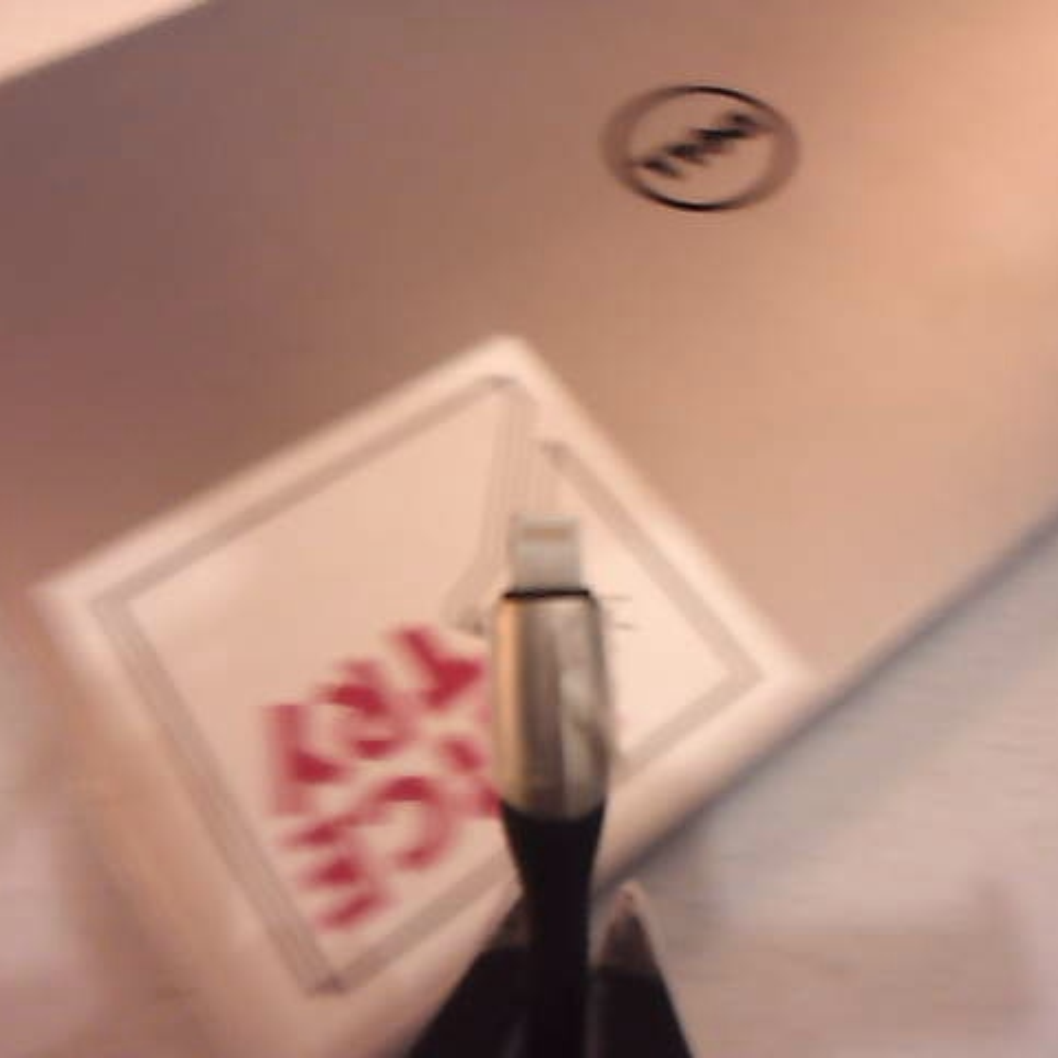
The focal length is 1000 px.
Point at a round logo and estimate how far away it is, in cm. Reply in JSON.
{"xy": [686, 144], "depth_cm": 22.5}
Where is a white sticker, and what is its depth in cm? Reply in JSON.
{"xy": [276, 644], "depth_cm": 16.4}
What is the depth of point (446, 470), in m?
0.181
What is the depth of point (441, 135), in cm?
22.3
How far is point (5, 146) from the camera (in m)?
0.216
